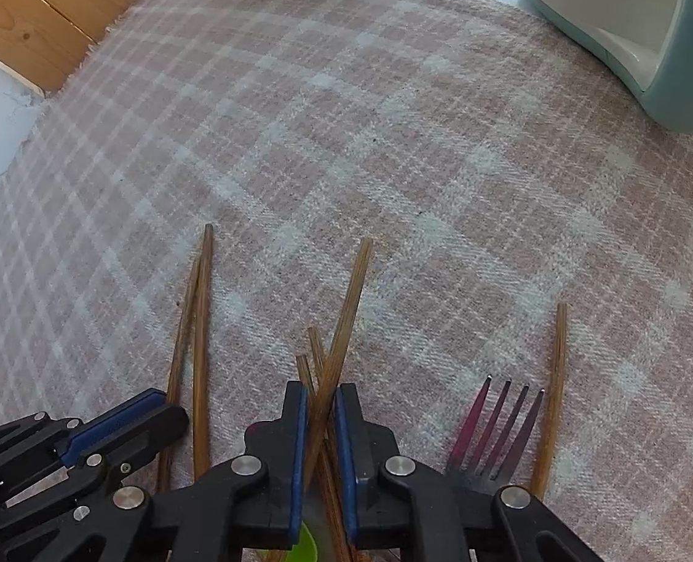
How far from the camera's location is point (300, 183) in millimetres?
167

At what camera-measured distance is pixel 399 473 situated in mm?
75

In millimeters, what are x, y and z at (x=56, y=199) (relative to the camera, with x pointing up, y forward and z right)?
(72, 246, -243)

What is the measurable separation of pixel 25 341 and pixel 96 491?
0.209 metres

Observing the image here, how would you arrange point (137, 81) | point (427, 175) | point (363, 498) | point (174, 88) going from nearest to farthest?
point (363, 498)
point (427, 175)
point (174, 88)
point (137, 81)

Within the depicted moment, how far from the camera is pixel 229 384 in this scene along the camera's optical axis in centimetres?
15.3

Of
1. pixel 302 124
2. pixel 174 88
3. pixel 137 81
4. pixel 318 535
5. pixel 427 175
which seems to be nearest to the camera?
pixel 318 535

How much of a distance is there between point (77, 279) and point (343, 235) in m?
0.187

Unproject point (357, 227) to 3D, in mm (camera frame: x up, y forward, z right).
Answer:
(22, 153, 5)

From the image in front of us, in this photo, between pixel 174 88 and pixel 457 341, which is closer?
pixel 457 341

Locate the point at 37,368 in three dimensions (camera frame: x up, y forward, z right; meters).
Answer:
(-0.063, 0.204, -0.227)

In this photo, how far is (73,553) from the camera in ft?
0.135

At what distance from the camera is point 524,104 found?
143 mm

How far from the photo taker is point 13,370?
21.8 cm

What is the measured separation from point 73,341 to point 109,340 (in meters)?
0.043

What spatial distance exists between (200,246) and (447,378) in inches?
5.08

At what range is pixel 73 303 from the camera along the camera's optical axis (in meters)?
0.203

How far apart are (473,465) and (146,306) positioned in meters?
0.171

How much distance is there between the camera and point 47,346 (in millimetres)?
205

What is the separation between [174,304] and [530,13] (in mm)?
252

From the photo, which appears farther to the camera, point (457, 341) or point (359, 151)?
point (359, 151)

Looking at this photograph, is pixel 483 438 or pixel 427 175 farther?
pixel 427 175

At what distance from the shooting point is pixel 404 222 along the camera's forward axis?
0.148m
